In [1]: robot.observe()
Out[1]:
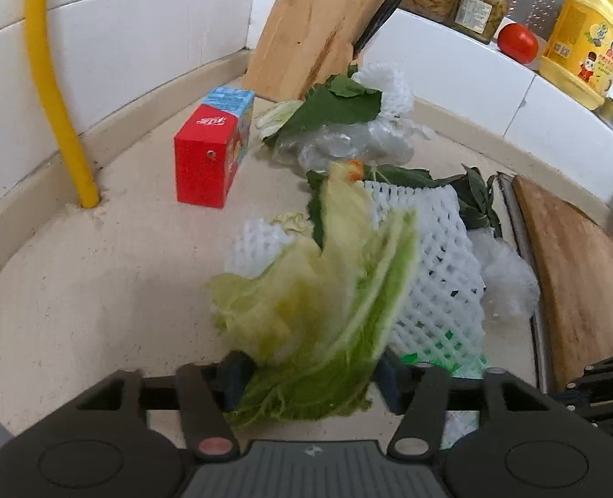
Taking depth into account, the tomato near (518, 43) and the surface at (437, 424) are 56.9 cm apart.
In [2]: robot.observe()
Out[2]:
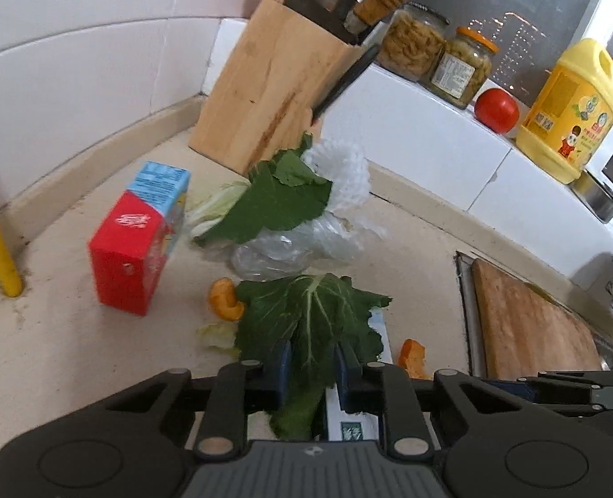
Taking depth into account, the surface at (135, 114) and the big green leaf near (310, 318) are 32.1 cm apart.
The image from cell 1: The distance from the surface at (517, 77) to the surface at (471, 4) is 13.9 cm.
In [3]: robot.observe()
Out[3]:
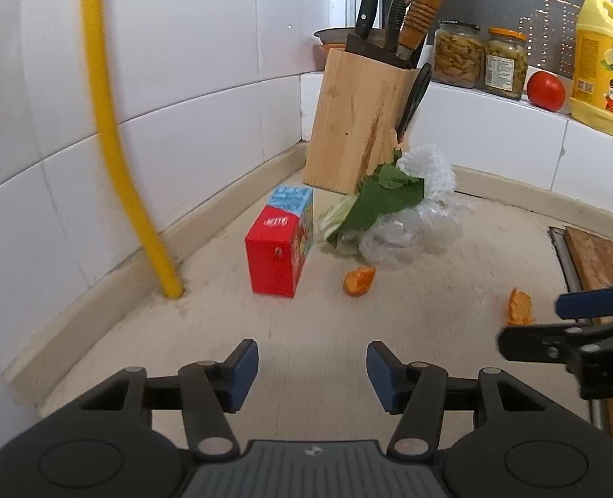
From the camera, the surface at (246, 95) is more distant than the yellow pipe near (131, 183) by 15.7 cm.
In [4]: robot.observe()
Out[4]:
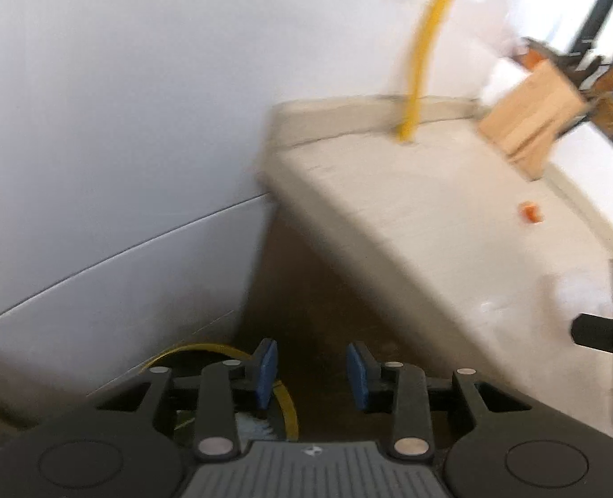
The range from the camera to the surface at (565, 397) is 20.0 cm.
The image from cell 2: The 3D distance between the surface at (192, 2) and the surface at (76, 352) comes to 39.9 cm.
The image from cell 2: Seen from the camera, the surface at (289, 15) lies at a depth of 28.6 cm.
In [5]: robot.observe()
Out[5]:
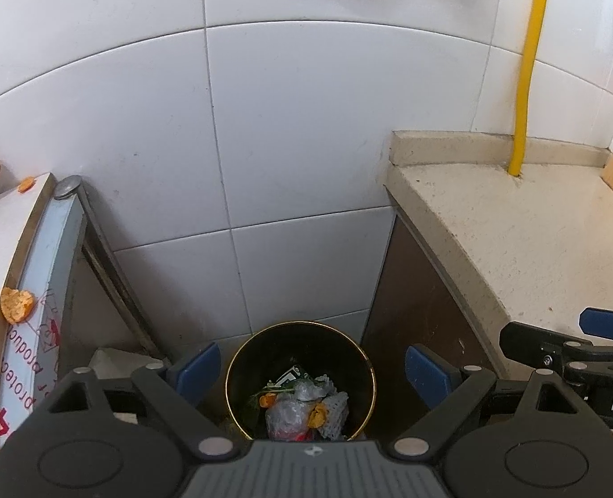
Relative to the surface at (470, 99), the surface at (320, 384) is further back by 19.1 cm.
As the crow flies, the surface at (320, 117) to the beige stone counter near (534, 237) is 26.8 cm.
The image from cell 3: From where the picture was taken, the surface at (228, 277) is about 34.2 cm away.
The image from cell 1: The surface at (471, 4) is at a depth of 36.5 cm.
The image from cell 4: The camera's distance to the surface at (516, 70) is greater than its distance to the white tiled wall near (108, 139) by 34.3 cm.
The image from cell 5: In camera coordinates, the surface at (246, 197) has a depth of 38.3 cm.
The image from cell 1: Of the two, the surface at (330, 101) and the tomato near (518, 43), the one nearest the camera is the surface at (330, 101).
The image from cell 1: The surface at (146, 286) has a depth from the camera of 21.0 cm.
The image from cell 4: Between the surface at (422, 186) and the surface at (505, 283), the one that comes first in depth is the surface at (505, 283).
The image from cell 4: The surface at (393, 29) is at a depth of 29.3 cm.
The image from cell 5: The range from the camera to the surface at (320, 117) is 33.8 cm.
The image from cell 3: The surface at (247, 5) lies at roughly 35.7 cm from the camera.
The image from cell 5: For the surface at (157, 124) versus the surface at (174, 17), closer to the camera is the surface at (174, 17).
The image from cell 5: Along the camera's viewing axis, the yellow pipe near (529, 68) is 31.5 cm out.
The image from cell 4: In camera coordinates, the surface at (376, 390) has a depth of 9.2 cm.
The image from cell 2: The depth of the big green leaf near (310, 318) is 22.4 cm.
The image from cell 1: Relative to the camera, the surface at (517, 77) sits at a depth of 39.1 cm.
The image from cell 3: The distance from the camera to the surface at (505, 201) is 47.9 cm.
